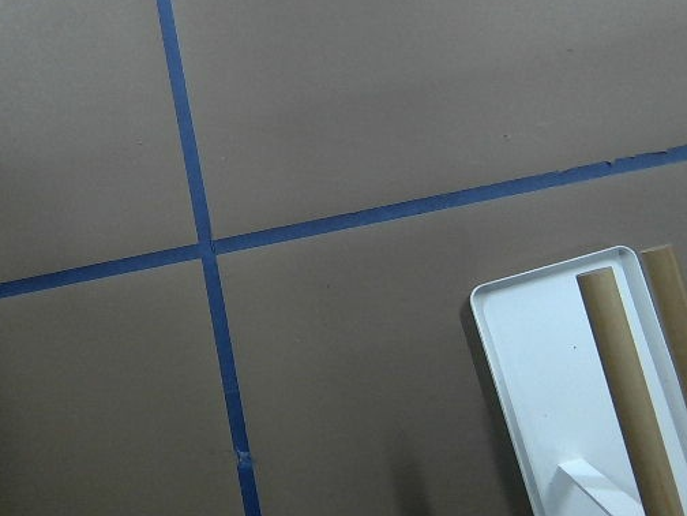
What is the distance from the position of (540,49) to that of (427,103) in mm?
82

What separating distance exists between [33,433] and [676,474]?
401mm

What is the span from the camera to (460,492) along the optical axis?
0.394 meters

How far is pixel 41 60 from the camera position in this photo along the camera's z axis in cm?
42.7

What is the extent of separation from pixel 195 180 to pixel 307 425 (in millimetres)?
173

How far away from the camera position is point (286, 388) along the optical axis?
1.324ft

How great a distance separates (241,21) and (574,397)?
0.325m

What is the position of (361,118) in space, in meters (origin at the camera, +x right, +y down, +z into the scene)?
(0.012, -0.092, 0.415)

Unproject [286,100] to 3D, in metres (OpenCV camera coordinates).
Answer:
(-0.038, -0.105, 0.418)

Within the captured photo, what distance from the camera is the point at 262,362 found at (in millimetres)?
405

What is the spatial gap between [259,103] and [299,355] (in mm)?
168

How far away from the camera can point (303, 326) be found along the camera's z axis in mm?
406

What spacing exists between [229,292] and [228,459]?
104mm

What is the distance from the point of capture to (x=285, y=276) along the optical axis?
0.409m

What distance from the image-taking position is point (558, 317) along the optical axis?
399 millimetres

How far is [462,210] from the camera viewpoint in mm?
407

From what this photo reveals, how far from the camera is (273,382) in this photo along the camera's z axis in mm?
404

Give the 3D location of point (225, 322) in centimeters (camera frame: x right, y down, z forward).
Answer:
(-7.6, 4.2, 40.8)
